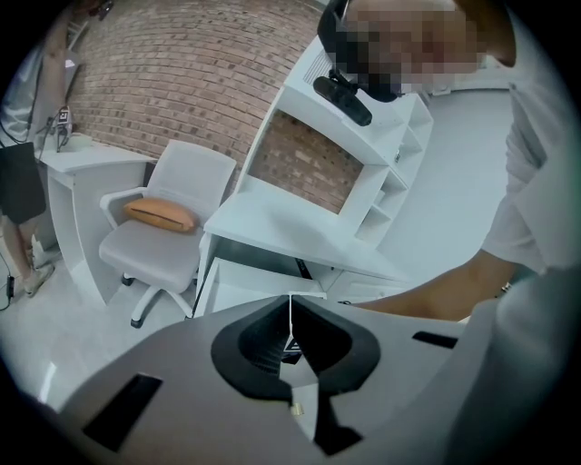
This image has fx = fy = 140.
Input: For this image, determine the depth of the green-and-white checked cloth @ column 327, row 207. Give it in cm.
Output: I can't answer that: there isn't a green-and-white checked cloth in the photo.
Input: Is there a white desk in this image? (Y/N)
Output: Y.
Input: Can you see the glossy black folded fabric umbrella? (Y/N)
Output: N.
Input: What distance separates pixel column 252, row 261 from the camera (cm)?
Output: I'd say 51.7 centimeters.
